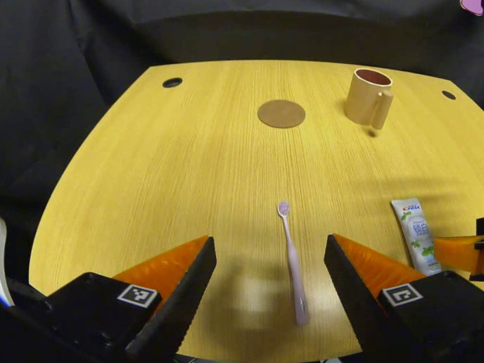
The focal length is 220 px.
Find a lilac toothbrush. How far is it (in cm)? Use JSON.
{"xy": [283, 214], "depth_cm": 22.9}
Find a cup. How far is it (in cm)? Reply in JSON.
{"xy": [371, 96], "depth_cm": 31.1}
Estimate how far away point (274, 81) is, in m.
0.46
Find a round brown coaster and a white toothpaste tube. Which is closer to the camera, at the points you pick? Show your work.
Round brown coaster: at (280, 113), depth ~ 37.0 cm
White toothpaste tube: at (408, 210), depth ~ 21.5 cm
Compare the depths: 21.5 < 37.0
Closer: white toothpaste tube
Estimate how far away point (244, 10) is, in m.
0.44
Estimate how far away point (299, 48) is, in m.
0.54
